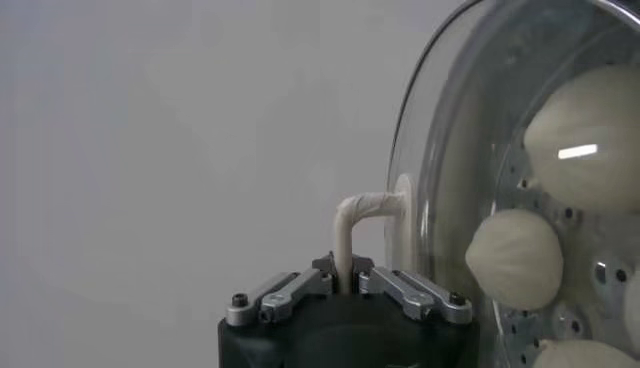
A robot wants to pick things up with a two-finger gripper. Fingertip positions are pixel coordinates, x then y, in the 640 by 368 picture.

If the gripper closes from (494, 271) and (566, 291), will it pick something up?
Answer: Yes

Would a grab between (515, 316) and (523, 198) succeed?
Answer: Yes

